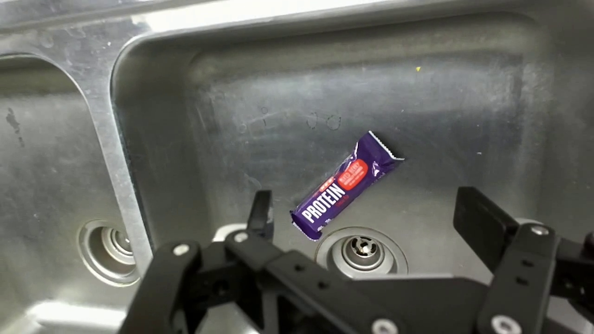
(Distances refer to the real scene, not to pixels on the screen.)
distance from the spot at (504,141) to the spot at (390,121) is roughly 11 cm
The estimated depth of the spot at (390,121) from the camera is 35 cm.
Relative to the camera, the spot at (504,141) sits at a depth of 33 cm.
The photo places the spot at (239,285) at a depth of 11 cm.
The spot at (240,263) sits 11 cm from the camera.
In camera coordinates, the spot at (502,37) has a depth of 30 cm.
